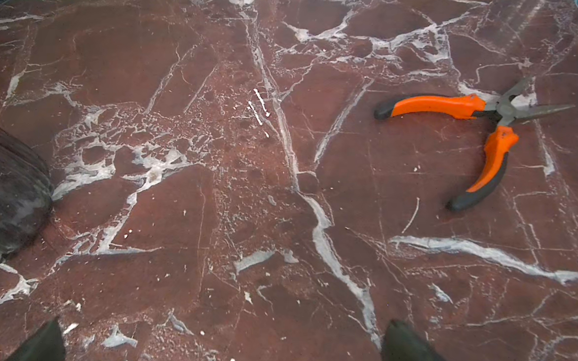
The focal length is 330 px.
How far away does point (308, 56) sit from the point where this was shot? -> 37.4 cm.
how far away is point (1, 140) from point (39, 46) -> 21.6 cm.
Point (60, 98) is how far from the camera? -> 32.3 cm.
Give me the depth of point (312, 242). -> 28.1 cm.
